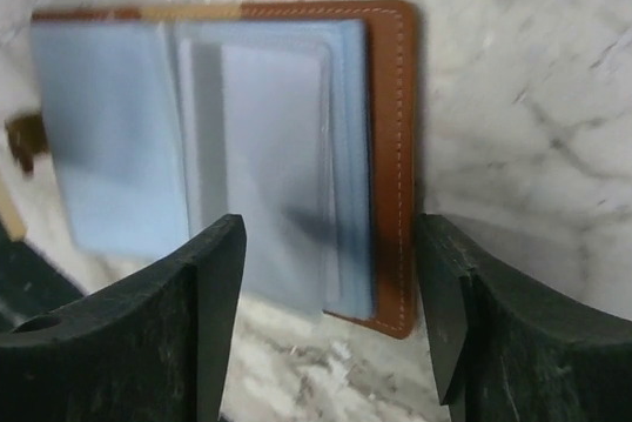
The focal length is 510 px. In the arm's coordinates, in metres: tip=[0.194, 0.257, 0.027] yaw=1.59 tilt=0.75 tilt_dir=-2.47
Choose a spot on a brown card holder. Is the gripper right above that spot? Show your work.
Brown card holder: pixel (387, 15)
Where the gripper would land: (348, 211)
Gap right in the picture ≈ 0.011 m
Gap up in the picture ≈ 0.058 m
Picture right, in the arm's axes = (cos(yaw), sin(yaw)) = (cos(1.59), sin(1.59)) = (-0.019, 1.000)
Picture up, in the arm's axes = (-sin(yaw), cos(yaw)) = (-1.000, -0.019)
Move = gap right · picture right + gap up · picture up = 0.011 · (-0.019, 1.000) + 0.058 · (-1.000, -0.019) = (-0.058, 0.010) m
Goal = tip + move = (0.194, 0.257) + (-0.058, 0.010) = (0.136, 0.267) m
Length of the move = √((-0.058)² + 0.010²) = 0.059 m
Lined up (within 0.02 m)? 0.059 ≥ 0.02, so no
